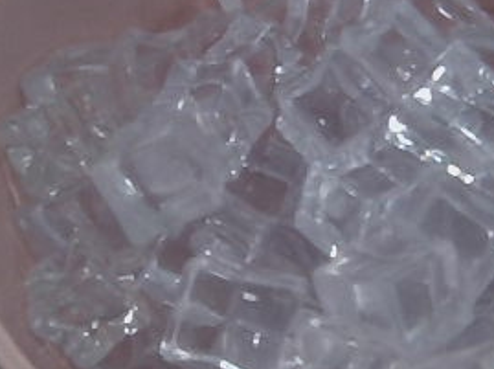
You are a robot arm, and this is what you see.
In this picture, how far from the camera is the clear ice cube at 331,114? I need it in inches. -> Roughly 8.3 in.
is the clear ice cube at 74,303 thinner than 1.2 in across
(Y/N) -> Y.
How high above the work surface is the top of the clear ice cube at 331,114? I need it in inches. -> Roughly 2.6 in.
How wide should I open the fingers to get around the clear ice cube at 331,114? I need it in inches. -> Roughly 1.0 in.
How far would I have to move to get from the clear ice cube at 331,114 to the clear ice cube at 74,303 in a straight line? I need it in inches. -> Roughly 3.1 in.
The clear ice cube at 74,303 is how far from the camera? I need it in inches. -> Roughly 6.9 in.
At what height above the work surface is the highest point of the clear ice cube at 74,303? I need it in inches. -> Roughly 2.5 in.
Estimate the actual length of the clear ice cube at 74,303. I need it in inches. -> Roughly 0.9 in.
